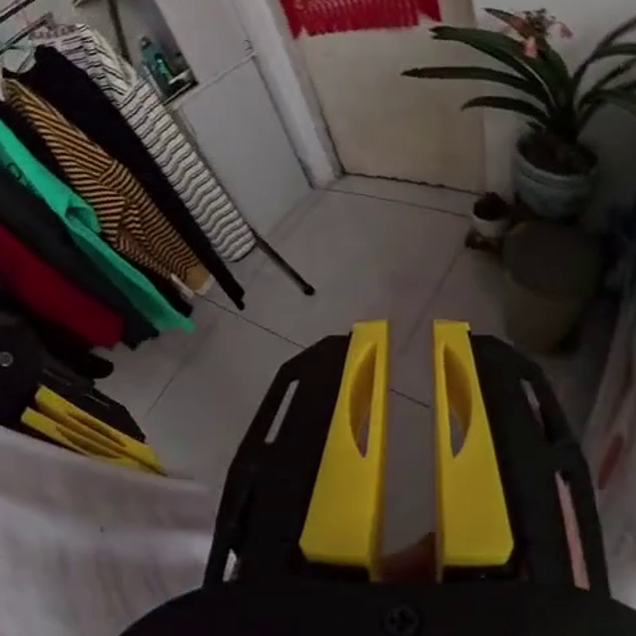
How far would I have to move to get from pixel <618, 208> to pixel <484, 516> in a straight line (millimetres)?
1075 mm.
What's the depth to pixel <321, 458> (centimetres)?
7.5 cm.
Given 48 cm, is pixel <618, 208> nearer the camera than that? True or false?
False.
